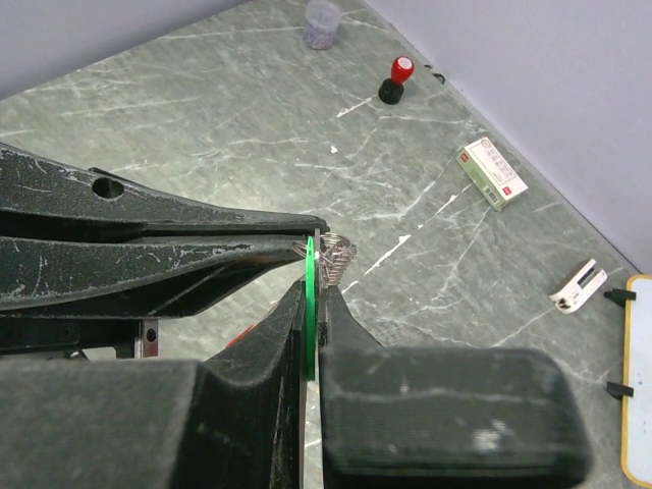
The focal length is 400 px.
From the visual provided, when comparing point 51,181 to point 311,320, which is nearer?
point 311,320

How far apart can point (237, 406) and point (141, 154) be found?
597 mm

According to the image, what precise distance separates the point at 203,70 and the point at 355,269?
1.309 feet

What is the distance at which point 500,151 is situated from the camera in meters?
0.719

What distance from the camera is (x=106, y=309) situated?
0.153 metres

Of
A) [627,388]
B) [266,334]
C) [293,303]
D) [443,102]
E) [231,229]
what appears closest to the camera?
[266,334]

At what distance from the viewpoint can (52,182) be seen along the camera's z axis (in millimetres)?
125

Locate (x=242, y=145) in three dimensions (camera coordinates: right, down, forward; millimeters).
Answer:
(-136, -145, 602)

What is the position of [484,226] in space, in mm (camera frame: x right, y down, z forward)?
(241, -24, 640)

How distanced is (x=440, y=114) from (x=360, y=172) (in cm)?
20.6

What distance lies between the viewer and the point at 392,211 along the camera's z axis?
615 mm

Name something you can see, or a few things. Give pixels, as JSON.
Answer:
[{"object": "green key", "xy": [311, 267]}]

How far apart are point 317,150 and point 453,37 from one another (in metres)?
0.334

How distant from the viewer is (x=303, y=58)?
689mm

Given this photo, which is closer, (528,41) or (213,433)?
(213,433)

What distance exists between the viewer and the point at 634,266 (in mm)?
696

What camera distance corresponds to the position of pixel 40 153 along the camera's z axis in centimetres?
53.2

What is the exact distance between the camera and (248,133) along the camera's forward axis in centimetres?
61.1
